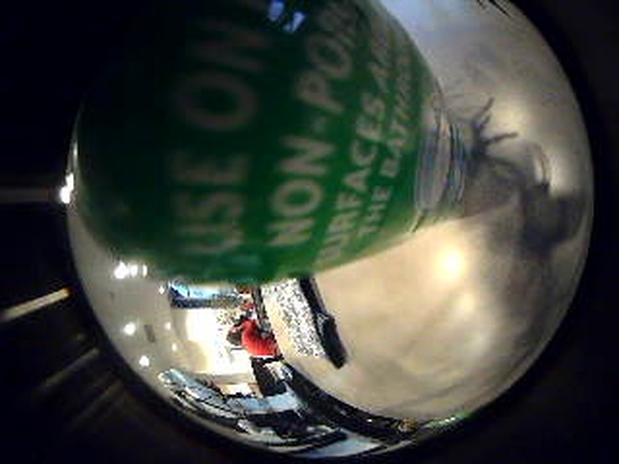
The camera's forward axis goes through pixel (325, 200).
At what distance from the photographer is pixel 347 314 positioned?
6.13 inches

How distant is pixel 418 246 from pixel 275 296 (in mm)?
375

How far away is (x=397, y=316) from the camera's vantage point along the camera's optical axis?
0.345 feet

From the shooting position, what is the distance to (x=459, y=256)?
0.254 feet

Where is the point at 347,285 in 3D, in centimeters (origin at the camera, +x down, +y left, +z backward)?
(11.5, -1.8, -16.3)

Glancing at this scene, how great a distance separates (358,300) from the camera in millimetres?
146

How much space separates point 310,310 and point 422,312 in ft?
0.554

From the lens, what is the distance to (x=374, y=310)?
127 mm

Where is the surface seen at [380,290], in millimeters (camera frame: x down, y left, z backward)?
(99, -48, -126)

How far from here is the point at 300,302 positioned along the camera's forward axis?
0.651 feet

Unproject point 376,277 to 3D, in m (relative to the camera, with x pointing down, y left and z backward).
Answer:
(0.086, -0.045, -0.133)

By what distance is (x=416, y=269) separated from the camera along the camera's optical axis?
0.102 meters

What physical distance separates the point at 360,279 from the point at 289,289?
14.7 centimetres

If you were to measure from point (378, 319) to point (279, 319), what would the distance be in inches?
18.29

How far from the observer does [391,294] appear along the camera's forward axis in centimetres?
11.6

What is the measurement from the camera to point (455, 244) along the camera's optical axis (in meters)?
0.082
